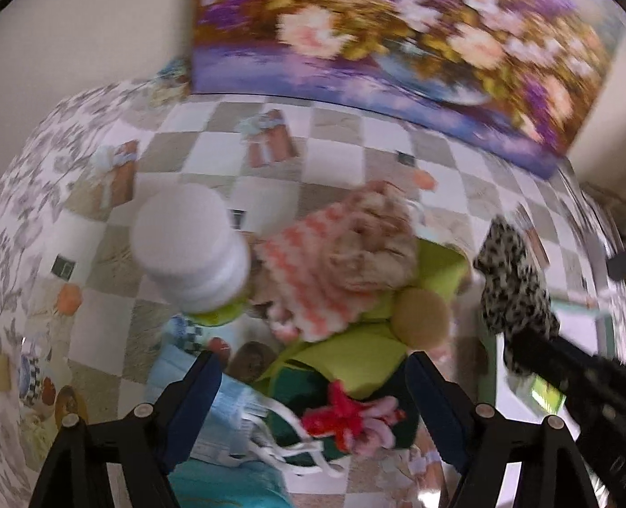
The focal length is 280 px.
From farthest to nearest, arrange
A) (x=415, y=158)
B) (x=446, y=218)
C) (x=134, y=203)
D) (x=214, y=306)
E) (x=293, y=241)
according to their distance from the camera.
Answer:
(x=415, y=158), (x=446, y=218), (x=134, y=203), (x=293, y=241), (x=214, y=306)

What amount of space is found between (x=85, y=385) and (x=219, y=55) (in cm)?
39.4

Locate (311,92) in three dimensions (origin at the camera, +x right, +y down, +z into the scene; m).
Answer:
(-0.002, -0.215, 0.319)

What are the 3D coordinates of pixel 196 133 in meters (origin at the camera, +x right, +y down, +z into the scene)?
(-0.135, -0.144, 0.282)

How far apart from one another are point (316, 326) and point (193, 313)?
7.8 cm

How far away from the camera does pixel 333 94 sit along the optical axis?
320 mm

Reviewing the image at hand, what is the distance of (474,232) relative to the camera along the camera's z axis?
264 millimetres

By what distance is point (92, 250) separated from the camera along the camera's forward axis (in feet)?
0.664

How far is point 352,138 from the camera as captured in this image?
301 mm

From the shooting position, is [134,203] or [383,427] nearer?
[383,427]

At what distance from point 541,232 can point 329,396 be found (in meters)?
0.358

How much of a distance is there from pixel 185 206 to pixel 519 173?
0.462 metres

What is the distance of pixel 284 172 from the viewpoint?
0.871 feet

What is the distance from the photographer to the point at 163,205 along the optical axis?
0.387ft

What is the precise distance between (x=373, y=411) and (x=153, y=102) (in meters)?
0.419

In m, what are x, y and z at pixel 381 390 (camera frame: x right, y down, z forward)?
(0.043, 0.084, 0.152)

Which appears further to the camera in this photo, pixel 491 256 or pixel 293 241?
pixel 293 241

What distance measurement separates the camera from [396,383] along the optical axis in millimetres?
155

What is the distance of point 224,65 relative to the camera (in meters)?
0.289

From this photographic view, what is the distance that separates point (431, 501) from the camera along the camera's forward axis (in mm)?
145

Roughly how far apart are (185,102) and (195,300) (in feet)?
1.037

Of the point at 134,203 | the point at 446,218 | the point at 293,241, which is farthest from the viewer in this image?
the point at 446,218

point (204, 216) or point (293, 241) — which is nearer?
point (204, 216)
